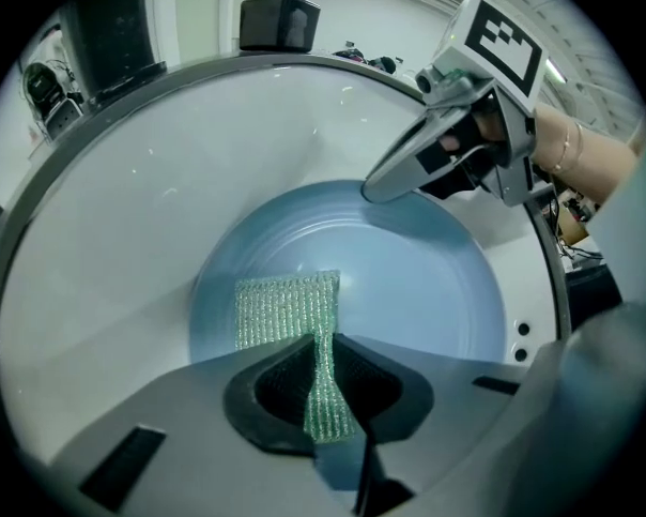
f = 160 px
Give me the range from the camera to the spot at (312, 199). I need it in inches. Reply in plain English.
5.5in from the camera.
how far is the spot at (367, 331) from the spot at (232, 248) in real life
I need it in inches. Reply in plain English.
It's about 5.3in.
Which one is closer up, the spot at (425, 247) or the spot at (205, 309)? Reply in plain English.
That's the spot at (205, 309).
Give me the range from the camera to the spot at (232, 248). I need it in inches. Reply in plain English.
About 5.2in.
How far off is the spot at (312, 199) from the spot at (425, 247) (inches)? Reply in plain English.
Roughly 4.7in in a straight line.
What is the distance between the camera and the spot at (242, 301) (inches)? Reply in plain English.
Estimated at 4.6in.
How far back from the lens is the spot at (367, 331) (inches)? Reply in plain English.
I'd say 4.9in.
